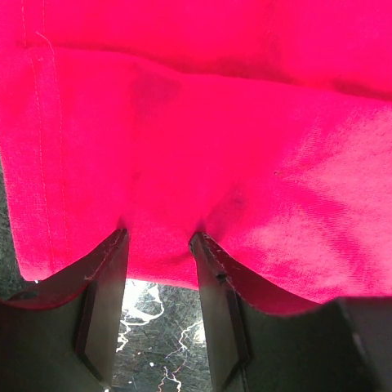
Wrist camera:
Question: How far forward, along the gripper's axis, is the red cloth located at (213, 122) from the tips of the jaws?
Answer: Approx. 1.6 cm

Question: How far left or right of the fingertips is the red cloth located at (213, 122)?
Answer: Right: 2.0 cm

